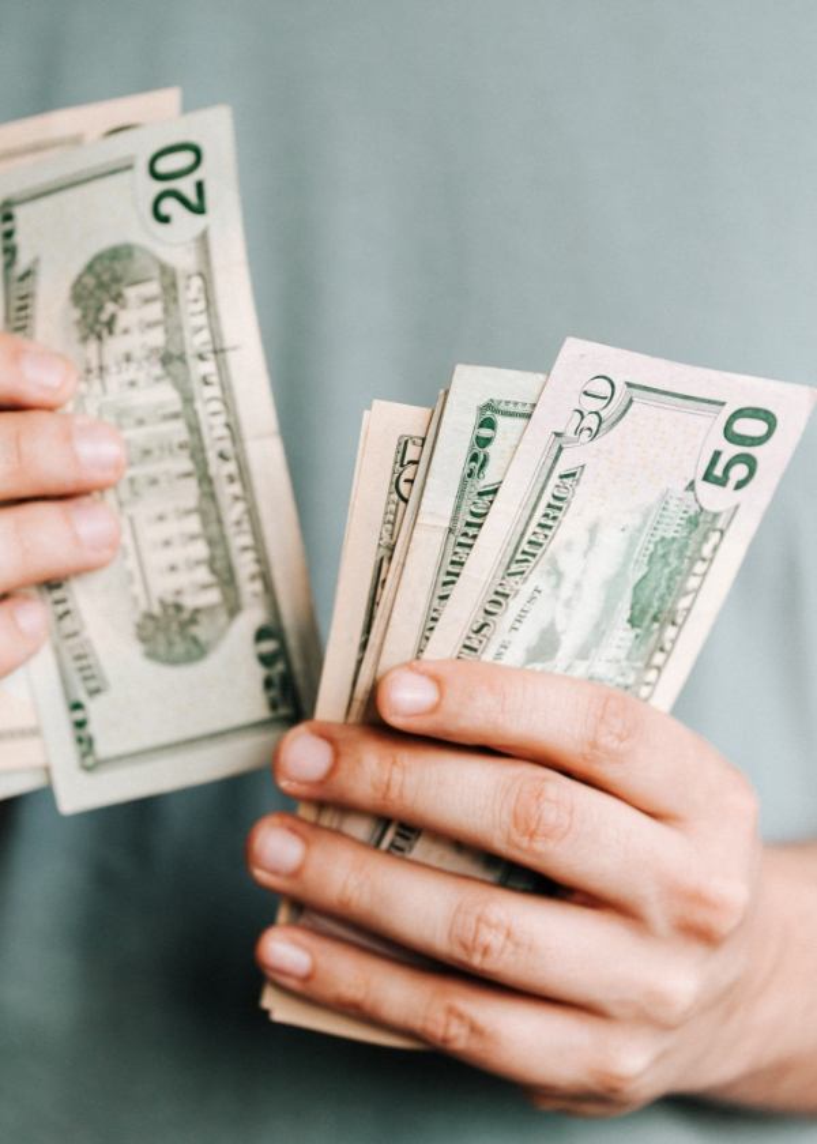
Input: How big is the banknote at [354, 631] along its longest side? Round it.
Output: 0.15 m
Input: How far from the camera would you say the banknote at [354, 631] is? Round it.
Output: 0.27 m
